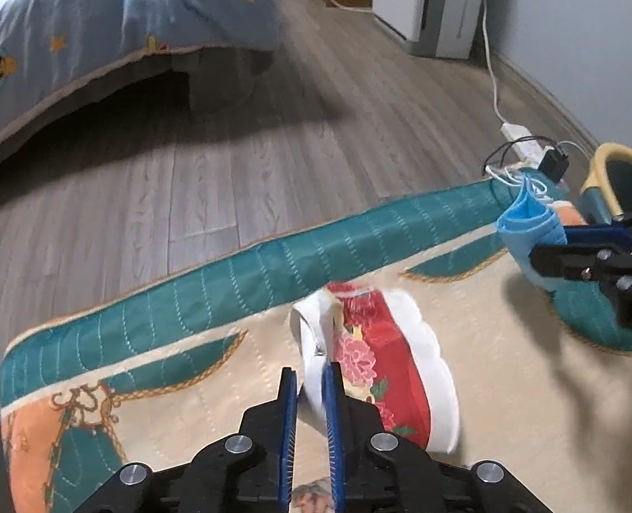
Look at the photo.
The quilted mat located at (224, 281) or the flattened red floral paper cup located at (388, 359): which one is farther away from the camera? -> The quilted mat.
Quick one: depth of pixel (133, 35)? -> ~49.5 centimeters.
Measure the straight-line distance from the flattened red floral paper cup located at (388, 359) to the quilted mat located at (224, 281). -> ~10.8 centimeters.
Which is nearer to us in this shot, pixel (497, 130) or pixel (560, 419)? -> Pixel (560, 419).
If I'm looking through this camera, how far away is pixel (197, 317)? -> ~19.0 centimeters.
